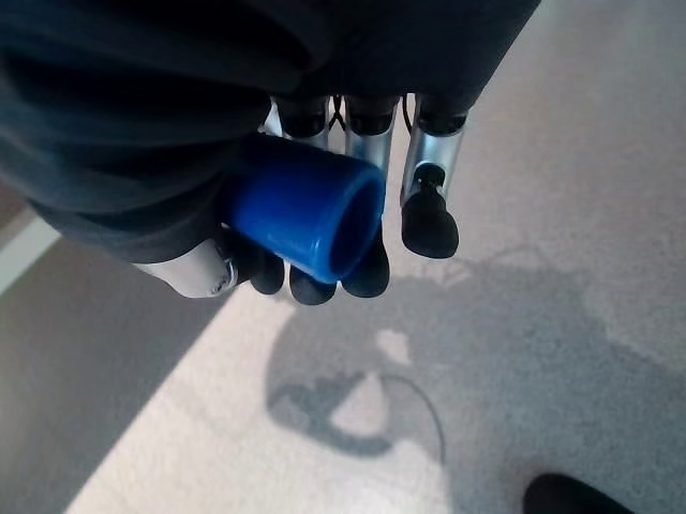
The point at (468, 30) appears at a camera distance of 0.07 m.
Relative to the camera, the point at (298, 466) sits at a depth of 0.38 m.
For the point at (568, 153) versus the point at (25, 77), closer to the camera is the point at (25, 77).
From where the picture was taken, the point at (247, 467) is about 0.38 m away.
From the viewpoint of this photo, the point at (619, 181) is 0.50 m away.
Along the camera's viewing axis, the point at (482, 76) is 0.09 m out.
